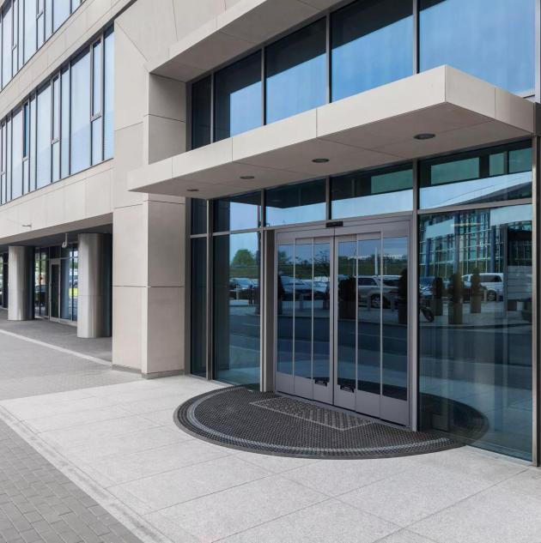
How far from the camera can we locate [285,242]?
29.0 feet

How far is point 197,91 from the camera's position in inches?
422

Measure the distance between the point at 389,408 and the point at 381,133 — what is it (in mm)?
3591

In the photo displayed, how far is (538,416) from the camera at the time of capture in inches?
221

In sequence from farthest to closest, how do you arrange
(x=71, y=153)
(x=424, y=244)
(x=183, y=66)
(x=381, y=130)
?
(x=71, y=153) > (x=183, y=66) > (x=424, y=244) > (x=381, y=130)

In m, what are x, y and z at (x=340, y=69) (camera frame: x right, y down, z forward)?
(1.00, -2.88, 7.86)

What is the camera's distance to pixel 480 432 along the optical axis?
6227mm

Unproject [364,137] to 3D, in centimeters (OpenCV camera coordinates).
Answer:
(98, -140, 575)

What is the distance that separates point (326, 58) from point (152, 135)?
390 cm

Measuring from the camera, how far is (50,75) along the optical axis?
16141 mm

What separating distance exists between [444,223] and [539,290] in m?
1.39

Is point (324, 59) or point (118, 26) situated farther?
point (118, 26)

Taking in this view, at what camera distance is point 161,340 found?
10398 millimetres

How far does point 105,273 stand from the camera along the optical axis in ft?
57.1

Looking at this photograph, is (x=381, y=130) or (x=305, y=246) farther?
(x=305, y=246)

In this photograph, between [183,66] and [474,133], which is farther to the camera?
[183,66]

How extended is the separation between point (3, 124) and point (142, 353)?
15.6 meters

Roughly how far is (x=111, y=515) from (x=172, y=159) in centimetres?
496

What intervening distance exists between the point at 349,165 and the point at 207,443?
12.7 feet

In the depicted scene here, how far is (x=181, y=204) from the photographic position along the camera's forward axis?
10.7m

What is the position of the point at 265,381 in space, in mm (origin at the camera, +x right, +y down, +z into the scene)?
(-78, 1821, 9117)

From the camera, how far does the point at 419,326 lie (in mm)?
6773

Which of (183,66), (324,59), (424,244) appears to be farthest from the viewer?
(183,66)
